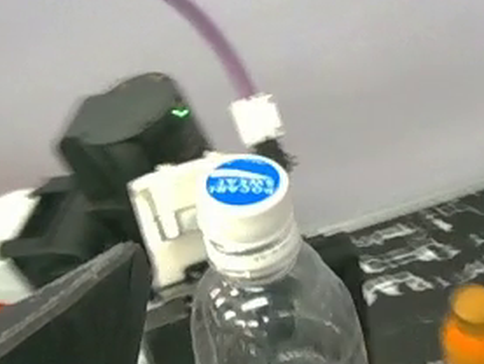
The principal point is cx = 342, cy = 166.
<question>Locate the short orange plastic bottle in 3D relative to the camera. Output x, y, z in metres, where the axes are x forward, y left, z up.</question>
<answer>(0.595, -0.118, -0.146)</answer>
